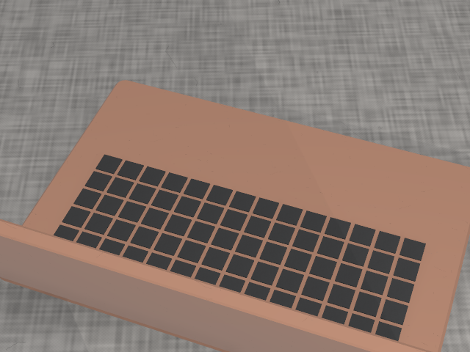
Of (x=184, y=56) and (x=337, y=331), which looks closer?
(x=337, y=331)

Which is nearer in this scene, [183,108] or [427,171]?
[427,171]

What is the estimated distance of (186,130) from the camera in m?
0.719

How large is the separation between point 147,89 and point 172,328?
10.07 inches

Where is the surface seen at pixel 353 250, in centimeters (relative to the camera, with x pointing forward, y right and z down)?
(63.7, 8.7, 5.5)

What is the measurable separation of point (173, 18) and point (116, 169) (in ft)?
0.675

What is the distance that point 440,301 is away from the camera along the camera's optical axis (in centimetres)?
60.8

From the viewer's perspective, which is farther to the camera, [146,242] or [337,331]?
[146,242]

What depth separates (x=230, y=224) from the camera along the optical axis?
654 mm

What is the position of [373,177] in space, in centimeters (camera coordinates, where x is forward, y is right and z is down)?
(68.3, 10.9, 0.1)

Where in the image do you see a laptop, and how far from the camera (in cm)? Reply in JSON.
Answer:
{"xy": [246, 230], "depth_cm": 65.0}

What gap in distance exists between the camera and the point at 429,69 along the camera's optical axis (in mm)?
781

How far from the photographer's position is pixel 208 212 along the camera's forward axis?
662 millimetres

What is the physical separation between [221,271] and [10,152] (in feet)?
0.720

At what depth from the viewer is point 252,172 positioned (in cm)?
68.8

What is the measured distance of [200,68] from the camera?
78.6cm

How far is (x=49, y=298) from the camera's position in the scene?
2.064ft

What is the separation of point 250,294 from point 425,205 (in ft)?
0.513
